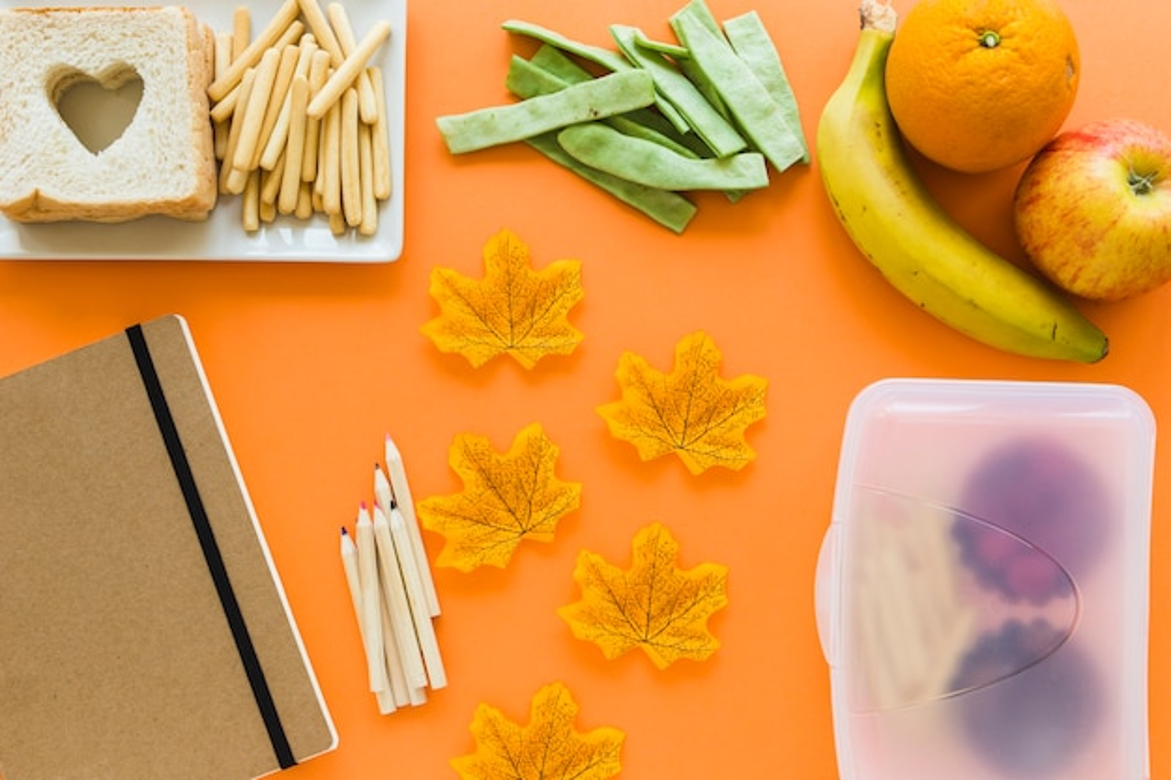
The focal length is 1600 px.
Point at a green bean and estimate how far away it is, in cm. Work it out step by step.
Pixel: (547, 111)
Edges: (444, 137), (653, 85)
Apparent size = √((653 − 444)² + (137 − 85)²) = 215 px
Physical size ≈ 9.6 cm
Distance from the camera = focal length × physical size / apparent size = 1600 × 9.6 / 215 = 71.4 cm
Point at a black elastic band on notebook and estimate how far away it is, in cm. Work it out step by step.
Pixel: (212, 547)
Edges: (133, 326), (287, 767)
Apparent size = √((287 − 133)² + (767 − 326)²) = 467 px
Physical size ≈ 20.8 cm
Distance from the camera = focal length × physical size / apparent size = 1600 × 20.8 / 467 = 71.3 cm
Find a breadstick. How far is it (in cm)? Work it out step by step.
Pixel: (350, 158)
Edges: (348, 88), (352, 227)
Apparent size = √((352 − 348)² + (227 − 88)²) = 139 px
Physical size ≈ 6.1 cm
Distance from the camera = focal length × physical size / apparent size = 1600 × 6.1 / 139 = 70.2 cm
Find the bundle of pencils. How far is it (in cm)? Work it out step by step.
Pixel: (393, 592)
Edges: (386, 438), (404, 704)
Apparent size = √((404 − 386)² + (704 − 438)²) = 267 px
Physical size ≈ 11.8 cm
Distance from the camera = focal length × physical size / apparent size = 1600 × 11.8 / 267 = 70.7 cm
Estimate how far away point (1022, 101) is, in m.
0.642
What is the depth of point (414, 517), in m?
0.718
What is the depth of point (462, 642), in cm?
72.4
